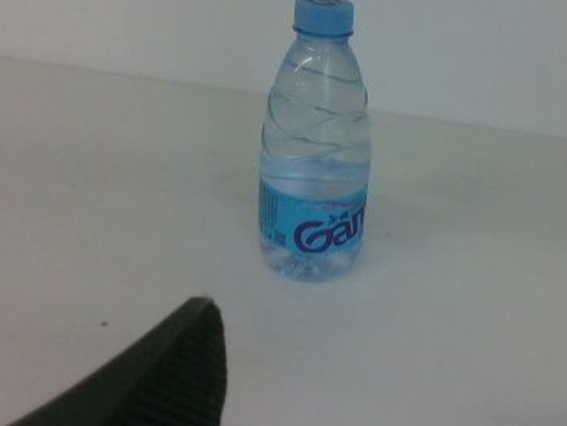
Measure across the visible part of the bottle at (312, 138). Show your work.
Real span ~ 6.4 cm
Edge pixels: (262, 135), (370, 142)
Apparent span = sqrt((370 - 262)**2 + (142 - 135)**2) = 108 px
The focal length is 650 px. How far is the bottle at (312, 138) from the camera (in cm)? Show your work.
Distance from the camera = focal length * real span / apparent span = 650 * 6.4 / 108 = 38.5 cm
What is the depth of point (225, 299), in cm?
39.3
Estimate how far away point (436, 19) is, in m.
0.623
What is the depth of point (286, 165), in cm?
37.3
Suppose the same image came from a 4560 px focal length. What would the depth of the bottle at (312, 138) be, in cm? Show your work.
Distance from the camera = focal length * real span / apparent span = 4560 * 6.4 / 108 = 270.2 cm
